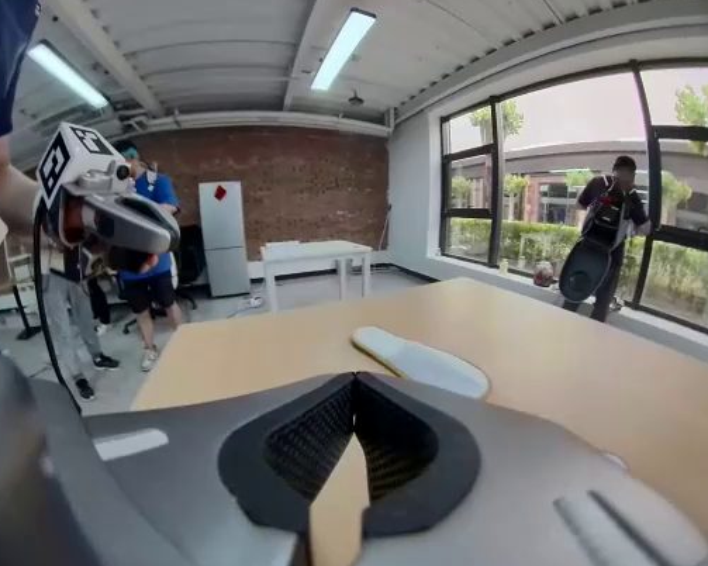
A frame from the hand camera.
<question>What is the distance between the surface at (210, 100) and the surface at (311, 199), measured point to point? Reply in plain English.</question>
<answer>distance from the surface at (210, 100) to the surface at (311, 199) is roughly 2.17 meters</answer>
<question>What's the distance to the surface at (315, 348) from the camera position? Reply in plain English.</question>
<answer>Measured from the camera, the surface at (315, 348) is 0.40 meters away.</answer>
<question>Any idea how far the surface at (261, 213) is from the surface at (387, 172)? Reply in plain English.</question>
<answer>The estimated distance from the surface at (387, 172) to the surface at (261, 213) is 2.36 meters.</answer>
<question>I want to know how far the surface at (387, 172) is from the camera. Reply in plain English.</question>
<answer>The estimated depth of the surface at (387, 172) from the camera is 3.60 meters.</answer>
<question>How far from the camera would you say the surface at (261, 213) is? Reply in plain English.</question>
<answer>The estimated depth of the surface at (261, 213) from the camera is 2.99 meters.</answer>
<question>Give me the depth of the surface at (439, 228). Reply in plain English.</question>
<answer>In this image, the depth of the surface at (439, 228) is roughly 3.04 meters.</answer>
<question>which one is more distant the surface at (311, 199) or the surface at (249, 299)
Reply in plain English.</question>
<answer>From the camera's viewpoint, the farther of the surface at (311, 199) and the surface at (249, 299) is the surface at (311, 199).</answer>
